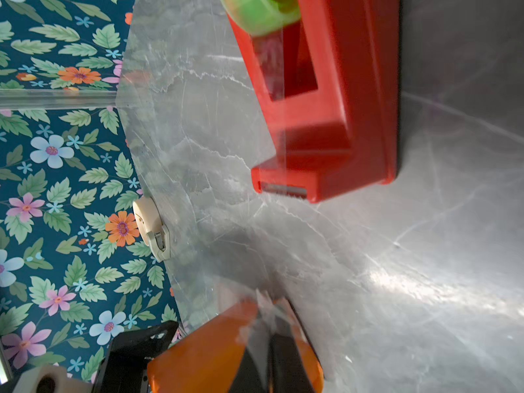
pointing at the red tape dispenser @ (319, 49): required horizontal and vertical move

2cm right and 10cm up

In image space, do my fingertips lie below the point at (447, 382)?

No

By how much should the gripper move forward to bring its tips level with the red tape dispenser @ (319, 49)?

About 4cm

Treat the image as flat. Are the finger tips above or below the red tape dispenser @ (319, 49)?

Below

